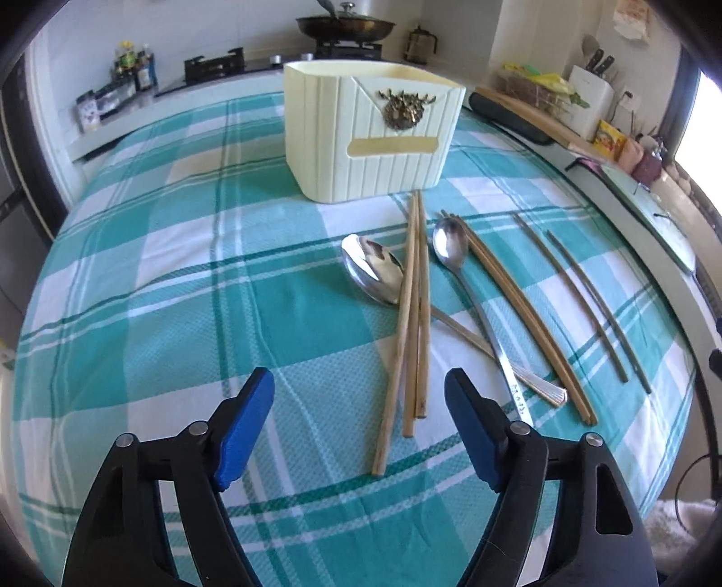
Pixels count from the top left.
[request] So how far away from us is pixel (411, 72) in this picture?
[reply] Estimated at 246 millimetres.
[request] Measure pixel (467, 132) to pixel (488, 365), straight line.
[reply] Around 471 millimetres.
[request] Is pixel (291, 324) farther from the camera than pixel (345, 517), or is it the other way around?
[reply] Pixel (291, 324) is the more distant one.
